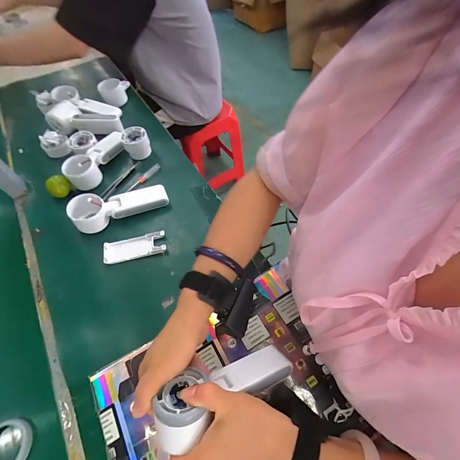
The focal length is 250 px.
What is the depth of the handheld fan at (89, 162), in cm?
52.7
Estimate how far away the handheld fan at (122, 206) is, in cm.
46.5
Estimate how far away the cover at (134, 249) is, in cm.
44.2
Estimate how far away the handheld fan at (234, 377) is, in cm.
28.2
